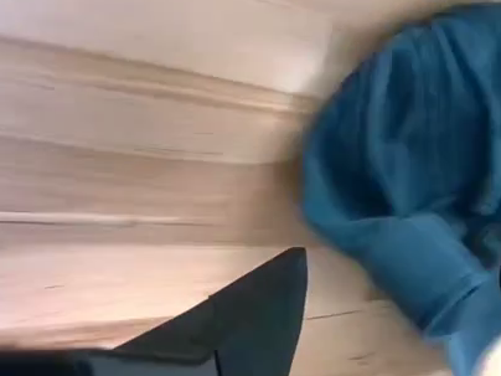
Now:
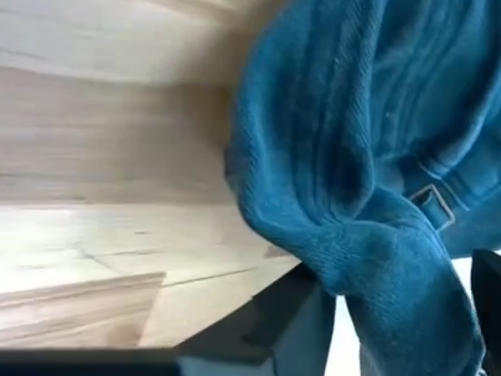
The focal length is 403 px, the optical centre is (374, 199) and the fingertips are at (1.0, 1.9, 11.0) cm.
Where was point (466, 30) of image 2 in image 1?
[455, 97]
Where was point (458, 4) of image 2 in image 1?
[439, 81]
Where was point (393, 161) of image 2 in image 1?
[448, 205]
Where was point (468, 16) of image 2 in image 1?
[451, 88]
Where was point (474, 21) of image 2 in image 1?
[457, 91]
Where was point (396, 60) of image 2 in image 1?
[416, 124]
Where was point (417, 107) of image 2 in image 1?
[451, 159]
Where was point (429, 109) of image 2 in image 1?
[461, 160]
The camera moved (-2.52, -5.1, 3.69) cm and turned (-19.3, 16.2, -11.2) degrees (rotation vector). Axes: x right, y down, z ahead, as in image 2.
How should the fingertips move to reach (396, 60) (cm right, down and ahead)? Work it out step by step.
Match in image 1: (416, 124)
Lens distortion: small
With the camera's turn undone = (416, 124) rotated by (19.3, -16.2, 11.2) degrees = (329, -34)
Disparity in y = -34 - 60 = -94 px
Pixels from centre = -34 - 199 = -233 px
Depth = (focal length × move down - pixels from centre × move ahead) / disparity = (403 × (-5.1) - (-233) × 3.69) / (-94) = (-2055.3 - (-859.77)) / (-94) = -1195.53 / (-94) = 12.7 cm
Right of the camera = (x - centre x) × depth / focal length = (396 - 374) × 12.7 / 403 = 0.7 cm
Down from the camera = (y - centre y) × depth / focal length = (60 - 199) × 12.7 / 403 = -4.4 cm
Offset = (right, down, depth) - fingertips = (0.7, -4.4, 12.7) - (1.0, 1.9, 11.0) = (-0.3, -6.3, 1.7) cm
If I closed now, would that point be between the fingertips? no
